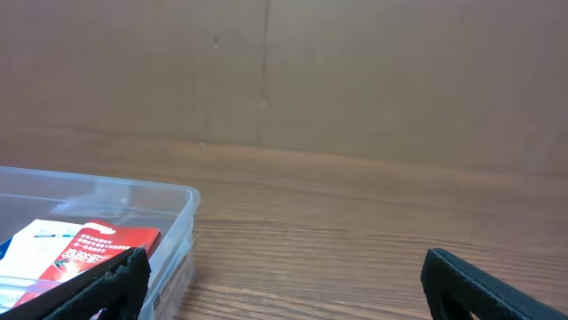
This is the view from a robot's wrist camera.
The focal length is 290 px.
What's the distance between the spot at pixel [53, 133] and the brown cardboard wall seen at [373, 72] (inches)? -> around 28 inches
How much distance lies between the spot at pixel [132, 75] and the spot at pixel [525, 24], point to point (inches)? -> around 30 inches
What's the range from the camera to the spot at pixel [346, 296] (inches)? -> around 12 inches
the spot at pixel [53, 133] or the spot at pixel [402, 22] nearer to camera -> the spot at pixel [402, 22]
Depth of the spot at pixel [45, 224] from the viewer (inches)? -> around 12 inches
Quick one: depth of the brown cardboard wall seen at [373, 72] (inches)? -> around 22 inches
